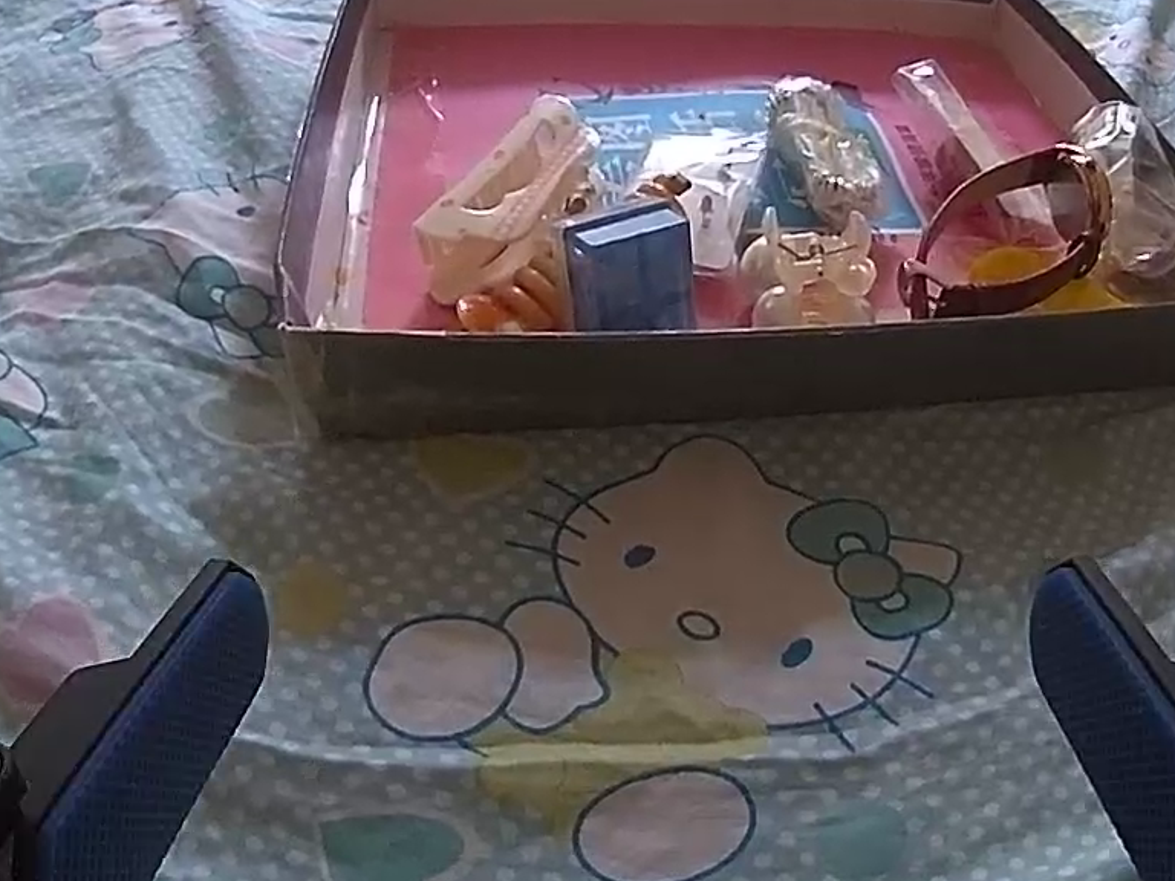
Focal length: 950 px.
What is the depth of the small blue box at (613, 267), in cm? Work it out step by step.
True size ≈ 3.2 cm
Edge pixels: (568, 270), (692, 264)
Apparent size = √((692 - 568)² + (270 - 264)²) = 124 px
Distance = focal length · true size / apparent size = 950 · 3.2 / 124 = 24.5 cm
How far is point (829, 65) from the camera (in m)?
0.394
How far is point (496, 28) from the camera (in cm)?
38.9
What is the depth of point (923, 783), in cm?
18.2
